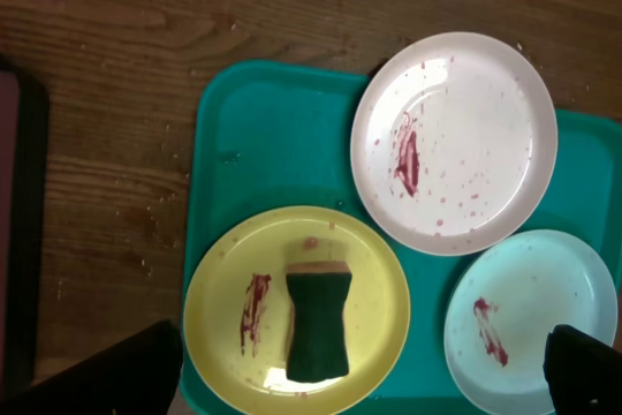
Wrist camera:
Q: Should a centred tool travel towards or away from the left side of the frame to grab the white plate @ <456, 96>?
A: Away from
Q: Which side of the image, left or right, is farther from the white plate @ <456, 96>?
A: Left
